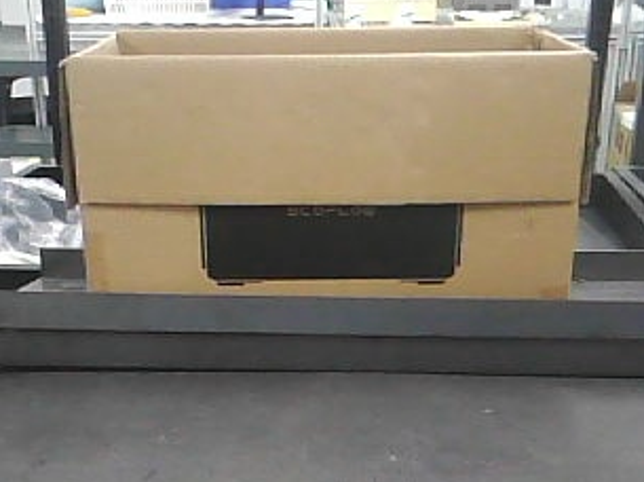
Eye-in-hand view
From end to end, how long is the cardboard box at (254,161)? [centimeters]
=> Based on the photo, the length of the cardboard box at (254,161) is estimated at 43.5 centimeters.
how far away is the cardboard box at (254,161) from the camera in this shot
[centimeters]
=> The camera sees the cardboard box at (254,161) at a depth of 90.4 centimeters.
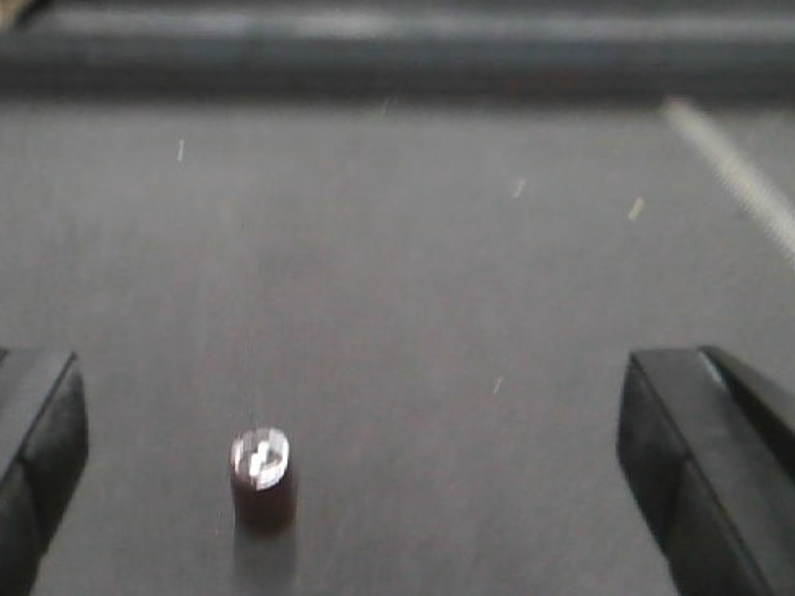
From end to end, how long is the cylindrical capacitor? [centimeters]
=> Based on the photo, the length of the cylindrical capacitor is estimated at 5.3 centimeters.
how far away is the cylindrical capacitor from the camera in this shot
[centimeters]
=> The camera sees the cylindrical capacitor at a depth of 41.9 centimeters.
